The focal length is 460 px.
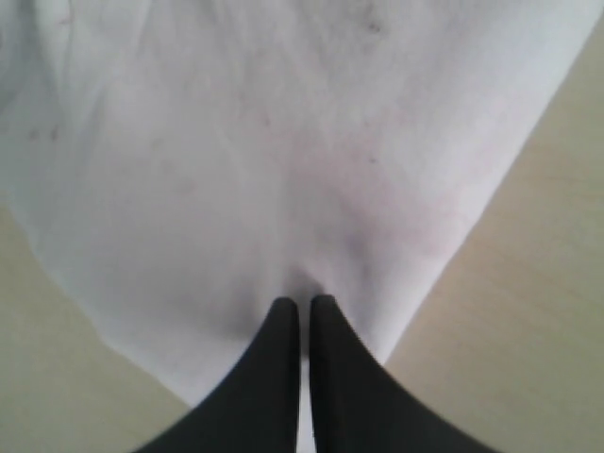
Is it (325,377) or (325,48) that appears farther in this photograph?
(325,48)

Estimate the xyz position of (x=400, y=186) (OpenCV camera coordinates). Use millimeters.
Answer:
(28, -6, 129)

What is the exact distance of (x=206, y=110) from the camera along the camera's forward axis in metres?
0.16

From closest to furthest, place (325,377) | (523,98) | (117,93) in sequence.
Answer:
(325,377), (523,98), (117,93)

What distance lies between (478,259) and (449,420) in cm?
4.8

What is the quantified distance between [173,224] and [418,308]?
3.40 inches

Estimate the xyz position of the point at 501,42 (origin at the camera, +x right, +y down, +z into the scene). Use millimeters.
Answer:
(54, -44, 126)

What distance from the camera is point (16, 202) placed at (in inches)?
8.11

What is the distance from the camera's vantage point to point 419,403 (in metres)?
0.07

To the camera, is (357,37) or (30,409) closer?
(357,37)

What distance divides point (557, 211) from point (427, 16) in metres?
0.07

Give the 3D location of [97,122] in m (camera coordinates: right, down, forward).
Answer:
(-0.075, -0.032, 0.172)

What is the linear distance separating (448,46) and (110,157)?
0.395 ft

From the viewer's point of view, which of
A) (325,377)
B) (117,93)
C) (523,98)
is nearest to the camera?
(325,377)

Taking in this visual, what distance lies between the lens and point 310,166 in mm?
139

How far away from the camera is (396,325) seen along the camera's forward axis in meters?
0.14

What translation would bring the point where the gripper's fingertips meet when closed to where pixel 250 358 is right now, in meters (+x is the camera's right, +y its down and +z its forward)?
(-0.011, -0.006, -0.033)

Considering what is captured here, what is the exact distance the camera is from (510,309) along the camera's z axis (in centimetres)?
13.1

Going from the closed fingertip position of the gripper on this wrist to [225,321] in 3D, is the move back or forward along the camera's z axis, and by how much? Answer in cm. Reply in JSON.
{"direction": "forward", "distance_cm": 3.6}

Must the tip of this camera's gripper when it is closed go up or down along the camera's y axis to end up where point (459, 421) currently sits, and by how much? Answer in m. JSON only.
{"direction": "down", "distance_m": 0.028}

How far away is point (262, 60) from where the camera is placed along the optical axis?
14.5 cm

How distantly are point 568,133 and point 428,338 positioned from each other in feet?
0.23

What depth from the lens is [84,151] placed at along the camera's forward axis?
0.18 m

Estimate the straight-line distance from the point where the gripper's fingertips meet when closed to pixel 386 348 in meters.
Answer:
0.03

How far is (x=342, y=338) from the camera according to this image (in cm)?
9.4

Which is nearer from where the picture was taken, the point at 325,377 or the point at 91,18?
the point at 325,377

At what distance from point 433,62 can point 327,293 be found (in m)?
0.07
